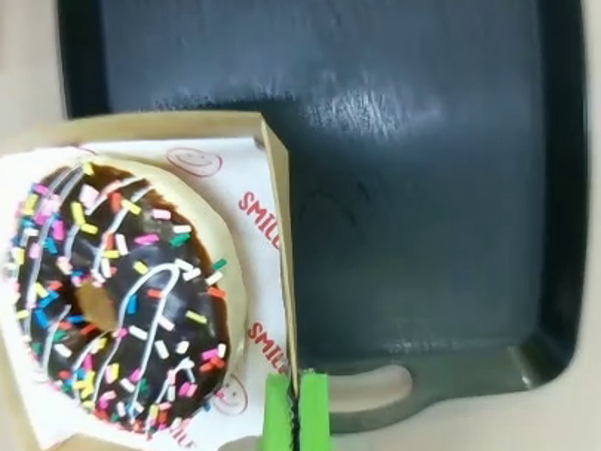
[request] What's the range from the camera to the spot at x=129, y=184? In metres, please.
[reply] 0.141 metres.
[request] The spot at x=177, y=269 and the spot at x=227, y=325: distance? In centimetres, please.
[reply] About 2.0 centimetres apart.
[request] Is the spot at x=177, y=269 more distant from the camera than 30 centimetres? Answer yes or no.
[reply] No
